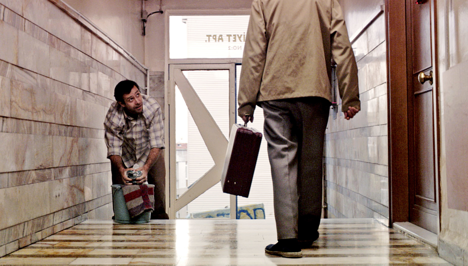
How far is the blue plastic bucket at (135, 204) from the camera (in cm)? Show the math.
Edges: (112, 204), (153, 204)
Real size ≈ 28.1 cm
Size in the image = 153 - 112 = 41 px
Focal length ≈ 420 px
Distance from the camera = focal length × real size / size in the image = 420 × 28.1 / 41 = 287.9 cm
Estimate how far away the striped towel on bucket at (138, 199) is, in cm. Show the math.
Edges: (133, 184), (133, 218)
Real size ≈ 22.8 cm
Size in the image = 218 - 184 = 34 px
Distance from the camera = focal length × real size / size in the image = 420 × 22.8 / 34 = 281.6 cm
